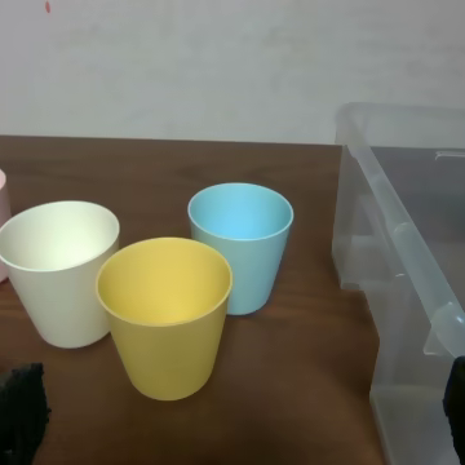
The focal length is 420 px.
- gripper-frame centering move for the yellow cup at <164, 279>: left by 1.9 inches, down by 3.1 inches
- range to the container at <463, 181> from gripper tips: 14.0 inches
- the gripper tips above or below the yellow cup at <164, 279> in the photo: below
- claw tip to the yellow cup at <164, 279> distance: 7.5 inches
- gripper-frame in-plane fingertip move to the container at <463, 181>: right by 8.0 inches, down by 2.0 inches
